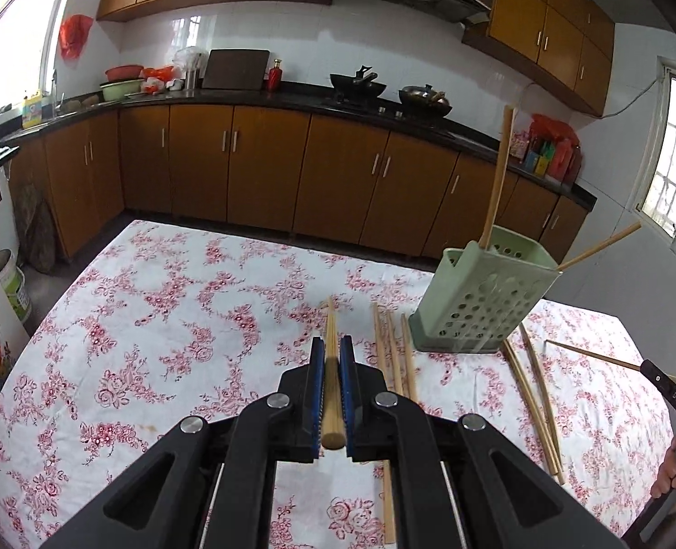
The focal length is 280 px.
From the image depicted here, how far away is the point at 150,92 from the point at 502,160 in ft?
6.75

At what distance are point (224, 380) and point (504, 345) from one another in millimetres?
350

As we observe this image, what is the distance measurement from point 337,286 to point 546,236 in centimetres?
181.2

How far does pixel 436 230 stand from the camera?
151.7 centimetres

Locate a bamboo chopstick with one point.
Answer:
(332,380)

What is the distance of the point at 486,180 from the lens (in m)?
1.31

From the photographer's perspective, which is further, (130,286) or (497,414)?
(130,286)

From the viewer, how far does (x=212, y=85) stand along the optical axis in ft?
4.56

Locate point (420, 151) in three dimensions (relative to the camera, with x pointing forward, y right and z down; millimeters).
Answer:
(1248, 410, -605)

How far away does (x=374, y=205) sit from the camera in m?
1.44

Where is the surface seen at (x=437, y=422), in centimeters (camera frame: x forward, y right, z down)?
(7.4, 3.1, 4.5)

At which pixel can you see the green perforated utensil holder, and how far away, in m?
(479, 297), 0.252 m

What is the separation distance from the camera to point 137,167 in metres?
1.24

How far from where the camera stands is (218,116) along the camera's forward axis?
3.690 ft

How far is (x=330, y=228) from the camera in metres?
1.53

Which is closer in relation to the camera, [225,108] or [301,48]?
[225,108]

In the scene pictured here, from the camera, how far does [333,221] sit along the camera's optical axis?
59.34 inches

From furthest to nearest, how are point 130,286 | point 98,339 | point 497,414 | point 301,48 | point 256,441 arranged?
point 301,48 → point 130,286 → point 497,414 → point 98,339 → point 256,441

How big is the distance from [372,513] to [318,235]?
146.8cm
